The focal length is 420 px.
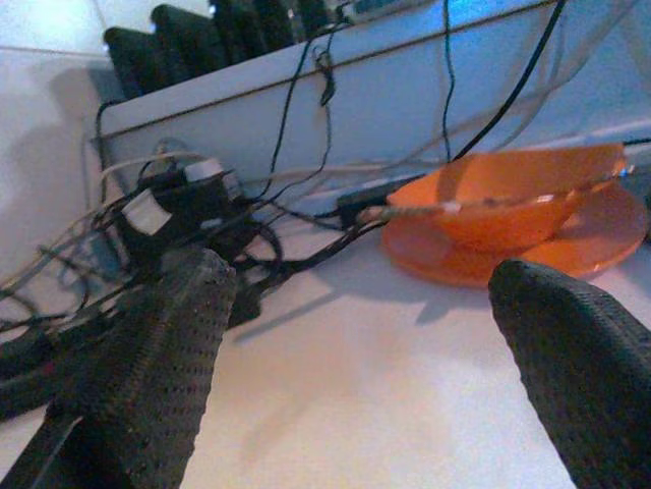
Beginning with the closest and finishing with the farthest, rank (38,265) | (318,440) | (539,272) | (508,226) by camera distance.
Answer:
(539,272) < (318,440) < (508,226) < (38,265)

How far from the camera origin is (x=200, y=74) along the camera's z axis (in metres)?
0.614

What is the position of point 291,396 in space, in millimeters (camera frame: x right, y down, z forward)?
(-26, 102, 278)

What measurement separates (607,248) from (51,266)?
1.966ft

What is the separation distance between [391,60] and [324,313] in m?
0.339

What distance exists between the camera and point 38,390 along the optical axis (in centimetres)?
33.8

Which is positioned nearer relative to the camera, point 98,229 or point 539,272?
point 539,272

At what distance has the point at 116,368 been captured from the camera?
0.202 ft

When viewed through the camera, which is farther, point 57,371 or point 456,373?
point 57,371

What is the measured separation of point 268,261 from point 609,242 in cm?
32.5

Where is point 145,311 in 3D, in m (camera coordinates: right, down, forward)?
(-0.033, 0.012, 0.073)

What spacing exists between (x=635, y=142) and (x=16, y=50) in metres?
0.798

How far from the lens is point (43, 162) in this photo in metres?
0.538

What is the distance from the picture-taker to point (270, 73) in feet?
1.776

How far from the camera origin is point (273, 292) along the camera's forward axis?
431 millimetres

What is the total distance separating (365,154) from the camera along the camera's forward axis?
1.871 feet

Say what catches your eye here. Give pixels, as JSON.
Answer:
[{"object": "bowl", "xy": [509, 199]}]

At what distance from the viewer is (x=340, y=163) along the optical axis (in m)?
0.583
